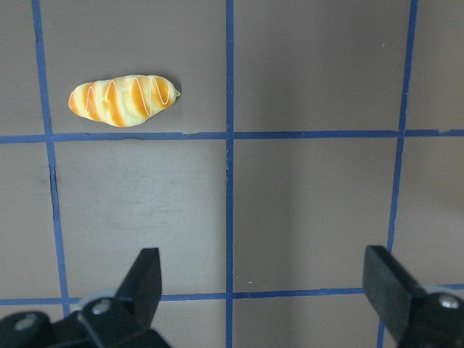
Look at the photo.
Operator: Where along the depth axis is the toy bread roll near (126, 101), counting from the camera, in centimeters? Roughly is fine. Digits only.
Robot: 41
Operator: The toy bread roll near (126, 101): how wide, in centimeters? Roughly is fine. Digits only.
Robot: 6
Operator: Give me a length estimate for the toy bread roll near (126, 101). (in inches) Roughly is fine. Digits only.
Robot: 5
